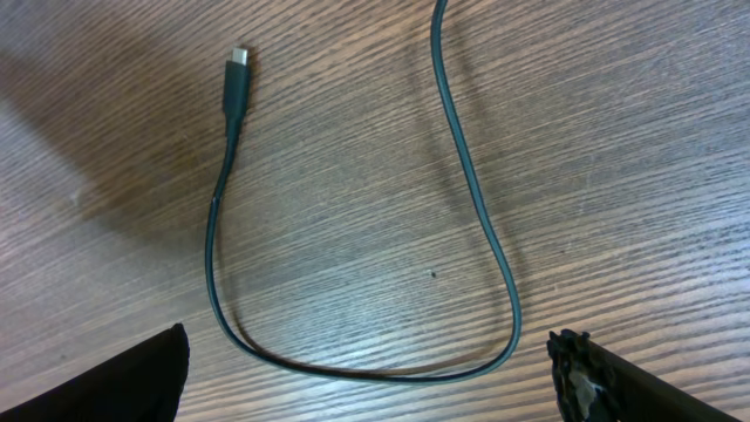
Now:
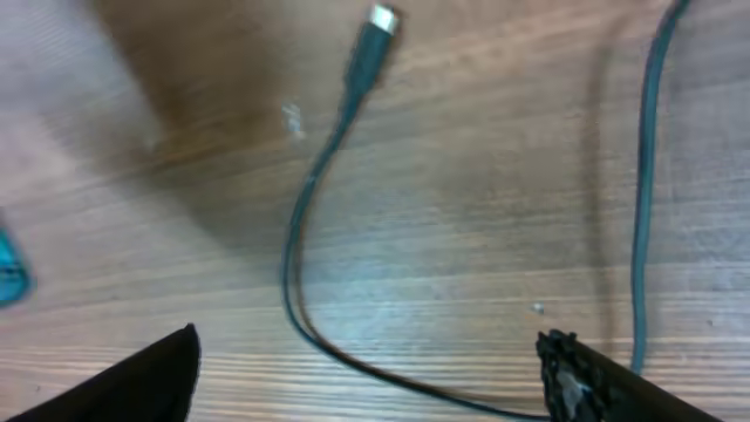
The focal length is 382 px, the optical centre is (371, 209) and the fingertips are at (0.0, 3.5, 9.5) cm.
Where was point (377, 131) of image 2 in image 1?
[260, 148]
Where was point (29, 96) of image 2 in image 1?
out of view
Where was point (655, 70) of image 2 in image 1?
[438, 64]
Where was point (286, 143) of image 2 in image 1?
[193, 173]
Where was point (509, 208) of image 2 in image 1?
[380, 189]
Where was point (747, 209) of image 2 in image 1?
[553, 150]
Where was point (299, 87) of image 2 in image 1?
[192, 123]
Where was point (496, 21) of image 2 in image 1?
[327, 42]
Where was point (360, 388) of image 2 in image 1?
[308, 390]
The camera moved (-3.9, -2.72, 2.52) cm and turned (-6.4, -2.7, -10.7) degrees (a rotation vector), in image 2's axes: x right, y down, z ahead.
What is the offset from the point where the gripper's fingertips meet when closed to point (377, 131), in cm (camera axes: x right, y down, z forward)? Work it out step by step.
In image 1: (260, 148)
Lens distortion: small
With the camera's turn undone = (260, 148) rotated by (6.4, 2.7, 10.7) degrees = (294, 86)
Parallax in x = 294 - 377 = -83 px
Pixels from centre = 294 - 371 = -77 px
Depth = (focal length * move right - pixels from centre * move ahead) / parallax = (382 * (-3.9) - (-77) * 2.52) / (-83) = (-1489.8 - (-194.04)) / (-83) = -1295.76 / (-83) = 15.6 cm
Right of the camera = (x - centre x) * depth / focal length = (377 - 371) * 15.6 / 382 = 0.2 cm
Down from the camera = (y - centre y) * depth / focal length = (131 - 209) * 15.6 / 382 = -3.2 cm
From the fingertips = (right, down, depth) - fingertips = (0.2, -3.2, 15.6) - (0.0, 3.5, 9.5) = (0.2, -6.7, 6.1) cm
Between the fingers? no
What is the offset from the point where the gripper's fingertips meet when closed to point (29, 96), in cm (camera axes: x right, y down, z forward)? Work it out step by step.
In image 1: out of view, so can't triangulate
Estimated depth ≈ 20.7 cm
Right of the camera ≈ -18.8 cm
Down from the camera ≈ -6.2 cm
From the fingertips = (right, down, depth) - fingertips = (-18.8, -6.2, 20.7) - (0.0, 3.5, 9.5) = (-18.8, -9.7, 11.2) cm
Between the fingers? no
